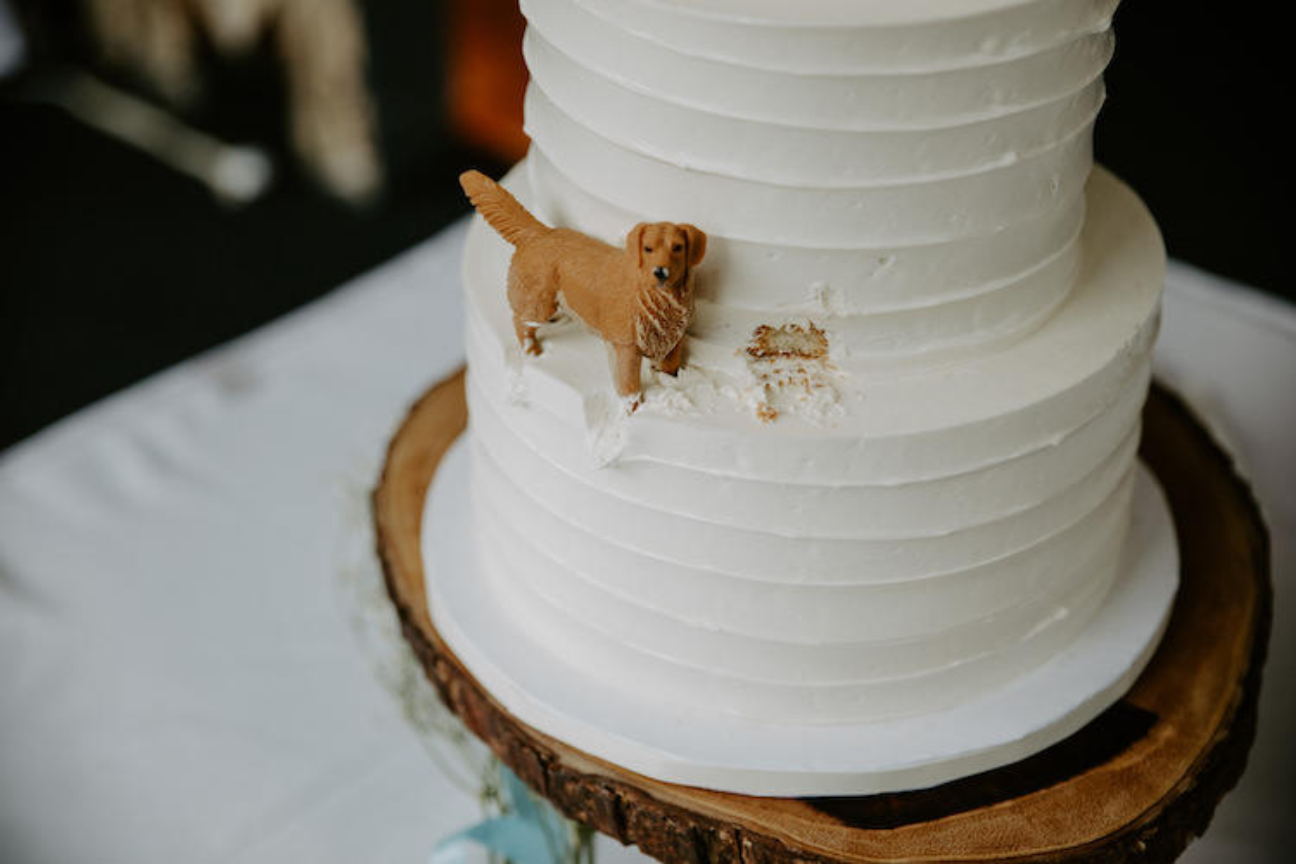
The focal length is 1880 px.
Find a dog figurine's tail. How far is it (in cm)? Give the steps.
Position in the image: (501, 209)
Opposite edges: (462, 173), (534, 237)
Apparent span = sqrt((534 - 462)**2 + (237 - 173)**2) = 96 px
Actual span ~ 3.2 cm
Depth = focal length * actual span / apparent span = 1880 * 3.2 / 96 = 62.7 cm
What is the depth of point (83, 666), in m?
0.875
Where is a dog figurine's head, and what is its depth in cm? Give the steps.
Position in the image: (667, 251)
Opposite edges: (626, 241), (700, 260)
Apparent span = sqrt((700 - 626)**2 + (260 - 241)**2) = 76 px
Actual span ~ 2.3 cm
Depth = focal length * actual span / apparent span = 1880 * 2.3 / 76 = 56.9 cm
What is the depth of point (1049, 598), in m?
0.654
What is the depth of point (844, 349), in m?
0.602
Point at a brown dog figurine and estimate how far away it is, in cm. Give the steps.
Position in the image: (598, 282)
Opposite edges: (460, 184), (686, 329)
Apparent span = sqrt((686 - 460)**2 + (329 - 184)**2) = 269 px
Actual span ~ 8.4 cm
Depth = focal length * actual span / apparent span = 1880 * 8.4 / 269 = 58.7 cm
